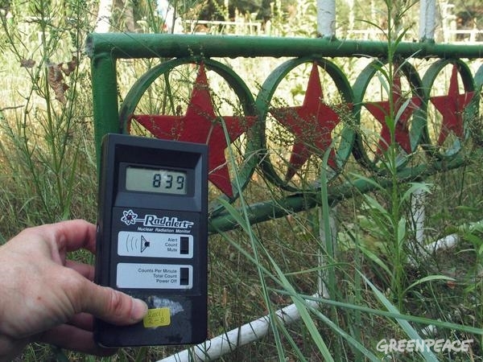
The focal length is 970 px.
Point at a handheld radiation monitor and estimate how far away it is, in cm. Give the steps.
Position in the image: (154, 237)
Edges: (149, 139), (158, 343)
Size in the image = sqrt((158 - 149)^2 + (343 - 139)^2) = 204 px
Physical size ≈ 14.4 cm
Distance from the camera = focal length * physical size / size in the image = 970 * 14.4 / 204 = 68.5 cm
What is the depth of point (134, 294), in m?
0.673
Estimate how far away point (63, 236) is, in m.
0.710
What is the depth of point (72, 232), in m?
0.716
